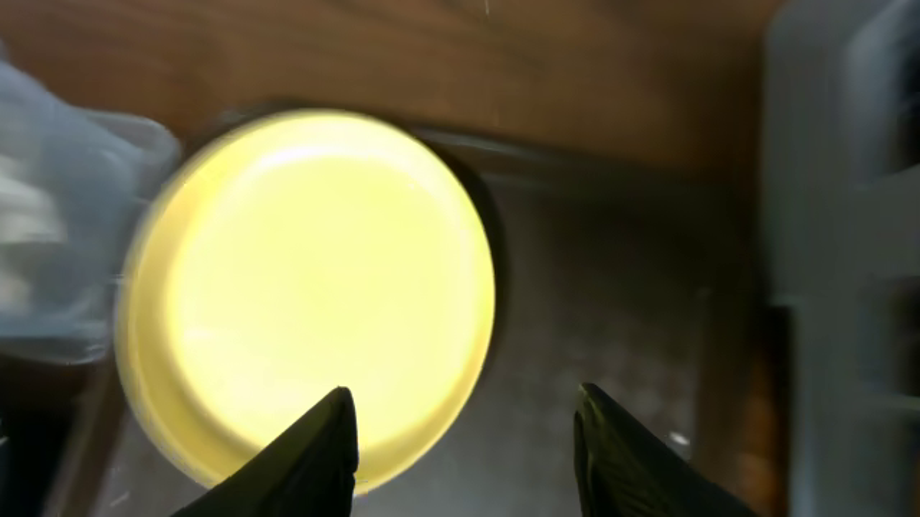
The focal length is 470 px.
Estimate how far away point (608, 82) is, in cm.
24.6
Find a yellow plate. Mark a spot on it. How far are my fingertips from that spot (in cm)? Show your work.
Where the fingertips would meet: pixel (454, 427), depth: about 9.5 cm
Yellow plate: pixel (301, 273), depth: about 24.5 cm
Ahead = object depth - fingertip depth = 24.5 - 9.5 = 15.0 cm
Right of the fingertips: about -8.1 cm
Down from the fingertips: about -2.6 cm
Total distance = sqrt(ahead^2 + right^2 + down^2) = sqrt(15.0^2 + (-8.1)^2 + (-2.6)^2) = 17.2 cm
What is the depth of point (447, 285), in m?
0.228
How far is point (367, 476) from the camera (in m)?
0.206
